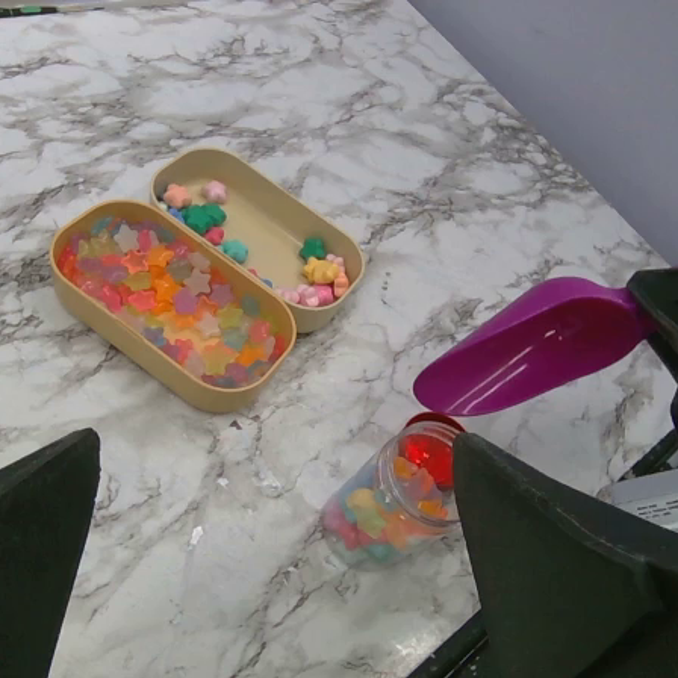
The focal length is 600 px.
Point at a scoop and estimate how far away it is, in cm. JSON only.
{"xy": [566, 329], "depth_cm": 31.9}
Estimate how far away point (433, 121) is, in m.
0.724
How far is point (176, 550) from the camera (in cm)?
39.0
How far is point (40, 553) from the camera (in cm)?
11.4
